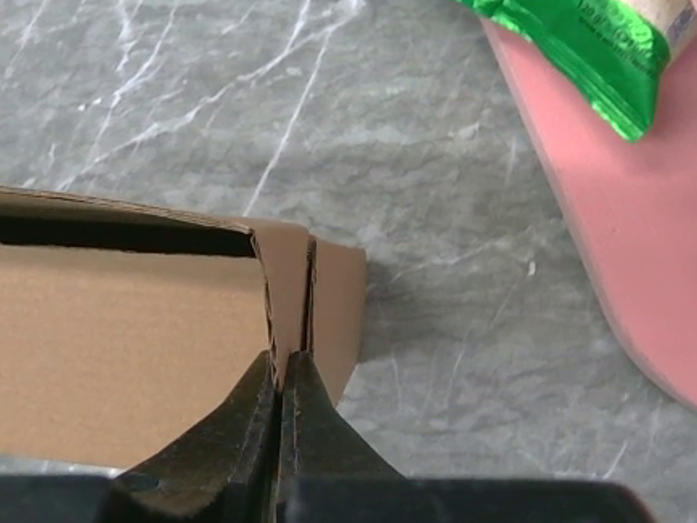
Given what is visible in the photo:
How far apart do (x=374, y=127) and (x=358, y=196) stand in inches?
1.61

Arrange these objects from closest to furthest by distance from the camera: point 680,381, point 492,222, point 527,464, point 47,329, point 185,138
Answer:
point 47,329, point 680,381, point 527,464, point 492,222, point 185,138

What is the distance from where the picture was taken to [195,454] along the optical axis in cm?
8.4

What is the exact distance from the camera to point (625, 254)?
12.36 inches

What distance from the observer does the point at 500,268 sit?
344 millimetres

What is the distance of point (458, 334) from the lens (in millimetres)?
340

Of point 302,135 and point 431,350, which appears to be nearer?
point 431,350

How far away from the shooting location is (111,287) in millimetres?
164

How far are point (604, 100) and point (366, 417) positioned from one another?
191 mm

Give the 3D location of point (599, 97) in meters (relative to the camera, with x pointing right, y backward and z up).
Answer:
(0.111, -0.290, 0.073)

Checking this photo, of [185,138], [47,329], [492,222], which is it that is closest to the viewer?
[47,329]

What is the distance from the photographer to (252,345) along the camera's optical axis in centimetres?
16.1

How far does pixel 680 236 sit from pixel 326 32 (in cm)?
22.0

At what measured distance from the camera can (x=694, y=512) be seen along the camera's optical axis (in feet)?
1.037

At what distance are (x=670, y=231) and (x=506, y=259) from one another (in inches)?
3.06

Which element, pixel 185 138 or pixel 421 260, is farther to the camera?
pixel 185 138

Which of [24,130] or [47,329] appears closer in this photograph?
[47,329]

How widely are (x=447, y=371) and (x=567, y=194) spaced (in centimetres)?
10.8

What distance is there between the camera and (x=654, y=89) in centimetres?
27.3

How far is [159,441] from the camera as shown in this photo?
6.35 inches

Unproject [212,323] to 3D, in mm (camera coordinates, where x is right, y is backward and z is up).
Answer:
(-35, -161, -16)

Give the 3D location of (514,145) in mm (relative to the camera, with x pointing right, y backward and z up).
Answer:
(90, -355, 63)

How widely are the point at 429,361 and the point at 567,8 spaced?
17.9 cm
